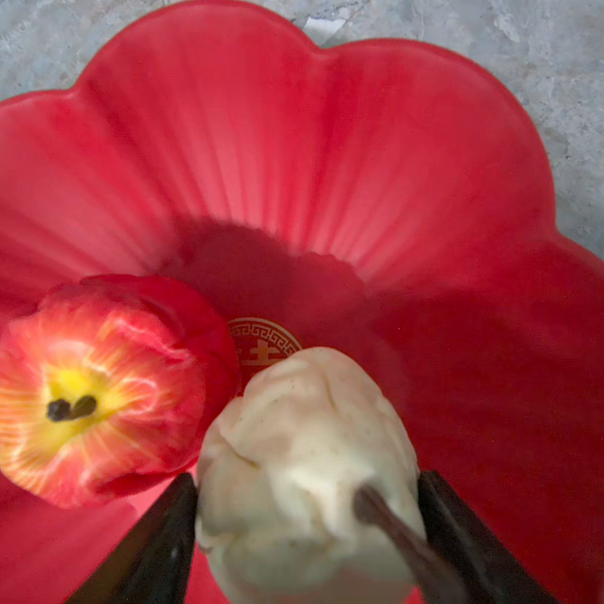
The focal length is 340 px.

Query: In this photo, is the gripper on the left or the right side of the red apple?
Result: right
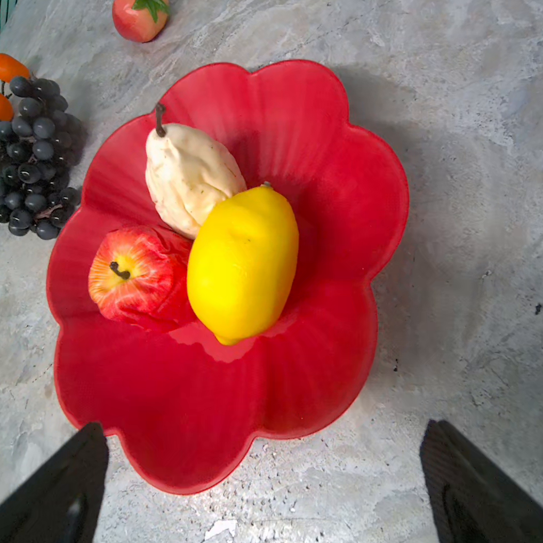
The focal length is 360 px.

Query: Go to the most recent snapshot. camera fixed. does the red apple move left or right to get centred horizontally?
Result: right
